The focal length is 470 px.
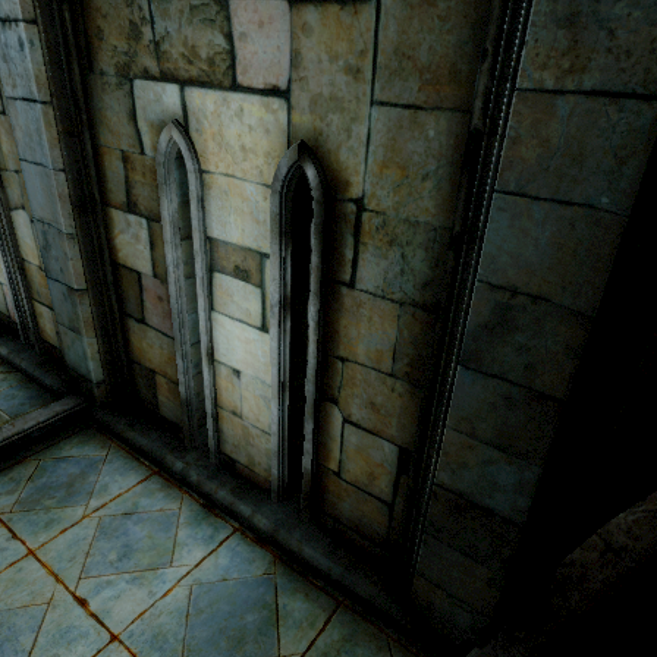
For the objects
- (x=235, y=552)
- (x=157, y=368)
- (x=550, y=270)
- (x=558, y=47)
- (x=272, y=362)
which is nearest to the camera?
(x=558, y=47)

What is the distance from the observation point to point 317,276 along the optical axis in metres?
2.57

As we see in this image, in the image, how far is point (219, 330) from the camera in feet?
11.0

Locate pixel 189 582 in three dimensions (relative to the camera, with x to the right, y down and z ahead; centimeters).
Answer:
(-89, 165, 314)

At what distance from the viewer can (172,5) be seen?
8.53 ft

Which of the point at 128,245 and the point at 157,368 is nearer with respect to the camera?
the point at 128,245

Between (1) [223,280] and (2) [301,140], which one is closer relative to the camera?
(2) [301,140]

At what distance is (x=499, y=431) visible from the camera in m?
2.03

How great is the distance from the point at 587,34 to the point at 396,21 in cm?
82

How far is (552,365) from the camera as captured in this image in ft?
5.86

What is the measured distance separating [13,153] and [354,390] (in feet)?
12.0

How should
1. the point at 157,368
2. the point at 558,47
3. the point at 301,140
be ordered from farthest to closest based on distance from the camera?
1. the point at 157,368
2. the point at 301,140
3. the point at 558,47

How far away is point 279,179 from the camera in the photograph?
8.20 feet

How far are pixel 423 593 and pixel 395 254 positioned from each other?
1.96m

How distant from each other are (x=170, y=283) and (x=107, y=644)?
87.1 inches

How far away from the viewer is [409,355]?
95.7 inches

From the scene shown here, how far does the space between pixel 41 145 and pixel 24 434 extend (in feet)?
7.79

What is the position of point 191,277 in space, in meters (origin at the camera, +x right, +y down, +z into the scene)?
(-0.96, -0.36, 3.43)

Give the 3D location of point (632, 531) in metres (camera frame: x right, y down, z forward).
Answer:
(1.78, 1.18, 2.60)

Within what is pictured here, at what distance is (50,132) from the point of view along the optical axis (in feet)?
11.3

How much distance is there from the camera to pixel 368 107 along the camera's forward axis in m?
2.11

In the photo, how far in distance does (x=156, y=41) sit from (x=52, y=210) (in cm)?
165

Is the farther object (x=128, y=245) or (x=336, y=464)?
(x=128, y=245)
